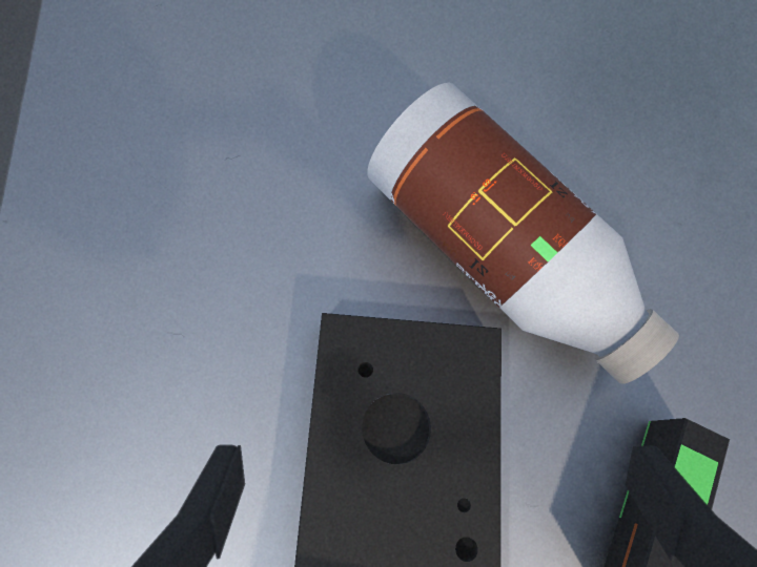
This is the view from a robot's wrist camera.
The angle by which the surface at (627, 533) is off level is 90°.
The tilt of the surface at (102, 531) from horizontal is 0°.
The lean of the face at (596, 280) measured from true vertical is 60°.
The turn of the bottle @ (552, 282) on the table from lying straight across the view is 47°.
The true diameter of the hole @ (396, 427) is 3 centimetres.
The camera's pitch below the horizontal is 72°.
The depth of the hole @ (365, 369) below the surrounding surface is 1 centimetre.
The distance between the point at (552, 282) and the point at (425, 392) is 7 centimetres.
